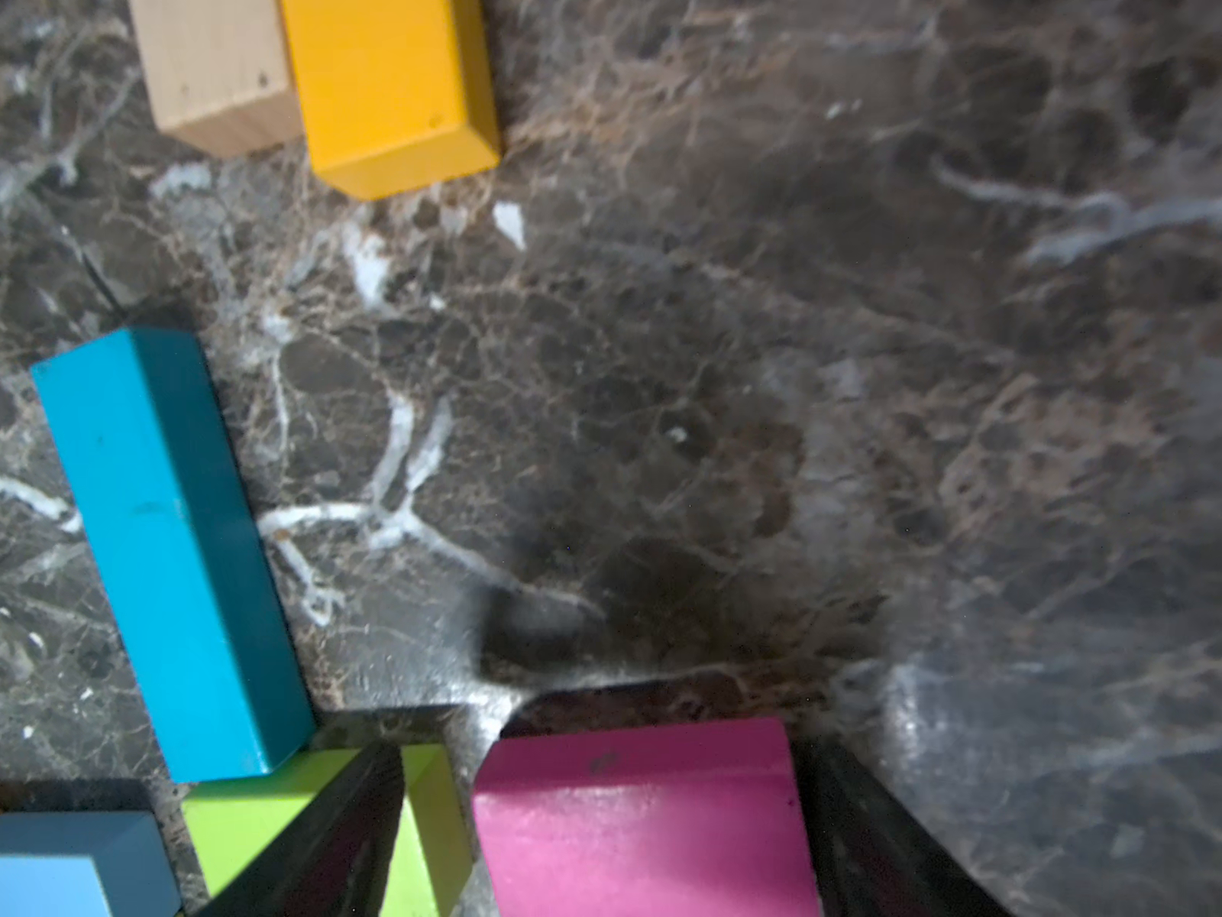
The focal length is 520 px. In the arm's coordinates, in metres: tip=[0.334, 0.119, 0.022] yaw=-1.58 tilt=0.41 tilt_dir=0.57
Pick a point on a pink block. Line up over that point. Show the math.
Pink block: at (639, 818)
Spot straight below the gripper: (597, 765)
Gap right in the image: about 0.009 m
Gap up in the image: about -0.003 m
Image right, in the arm's axes = (cos(yaw), sin(yaw)) = (cos(-1.58), sin(-1.58)) = (-0.009, -1.000)
Image up, in the arm's axes = (-sin(yaw), cos(yaw)) = (1.000, -0.009)
Move = gap right * image right + gap up * image up = 0.009 * (-0.009, -1.000) + (-0.003) * (1.000, -0.009) = (-0.003, -0.009) m
Goal = tip + move = (0.334, 0.119) + (-0.003, -0.009) = (0.331, 0.110) m
Distance to move = sqrt((-0.003)^2 + (-0.009)^2) = 0.009 m
Lined up before moving (within 0.02 m)? 0.009 < 0.02, so yes
